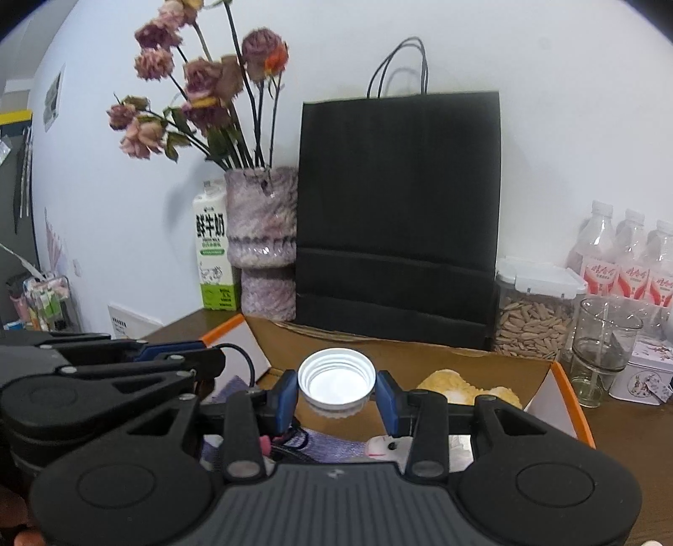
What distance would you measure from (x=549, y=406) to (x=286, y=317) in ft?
1.271

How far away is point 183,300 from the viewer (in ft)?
2.488

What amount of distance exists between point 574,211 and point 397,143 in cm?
27.2

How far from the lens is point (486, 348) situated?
13.89 inches

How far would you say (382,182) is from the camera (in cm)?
34.5

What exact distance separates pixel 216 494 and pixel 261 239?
0.410 meters

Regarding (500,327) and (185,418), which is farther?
(500,327)

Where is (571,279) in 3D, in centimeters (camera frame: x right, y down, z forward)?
(28.0, -2.9, 29.8)

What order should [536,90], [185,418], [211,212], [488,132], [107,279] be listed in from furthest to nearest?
[107,279], [211,212], [536,90], [488,132], [185,418]

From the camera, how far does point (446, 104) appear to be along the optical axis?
0.278m

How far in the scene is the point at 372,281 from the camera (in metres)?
0.387

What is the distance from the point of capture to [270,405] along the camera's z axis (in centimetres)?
9.7

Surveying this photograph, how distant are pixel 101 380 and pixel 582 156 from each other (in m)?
0.537

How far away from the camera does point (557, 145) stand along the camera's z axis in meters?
0.314

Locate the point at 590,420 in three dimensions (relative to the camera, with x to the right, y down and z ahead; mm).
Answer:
(277, 128, 241)

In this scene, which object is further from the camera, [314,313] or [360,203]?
[314,313]

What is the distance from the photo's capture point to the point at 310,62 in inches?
16.33

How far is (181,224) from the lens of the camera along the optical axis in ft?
2.216

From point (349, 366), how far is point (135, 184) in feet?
2.960

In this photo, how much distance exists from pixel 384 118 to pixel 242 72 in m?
0.188

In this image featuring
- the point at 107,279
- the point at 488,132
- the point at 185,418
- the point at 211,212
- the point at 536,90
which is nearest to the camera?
the point at 185,418

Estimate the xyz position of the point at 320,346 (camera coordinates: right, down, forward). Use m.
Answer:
(-0.017, 0.044, 0.322)

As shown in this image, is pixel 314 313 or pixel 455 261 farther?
pixel 314 313
